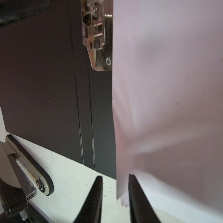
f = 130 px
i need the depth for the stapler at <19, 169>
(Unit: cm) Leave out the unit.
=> 23.3
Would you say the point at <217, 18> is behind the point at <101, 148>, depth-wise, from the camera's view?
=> No
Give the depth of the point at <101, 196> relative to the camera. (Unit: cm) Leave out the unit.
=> 8.3
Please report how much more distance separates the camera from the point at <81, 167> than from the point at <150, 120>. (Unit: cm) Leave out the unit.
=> 6.7
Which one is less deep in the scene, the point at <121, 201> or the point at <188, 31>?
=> point at <188, 31>
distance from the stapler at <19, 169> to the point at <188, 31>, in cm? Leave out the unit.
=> 30.4
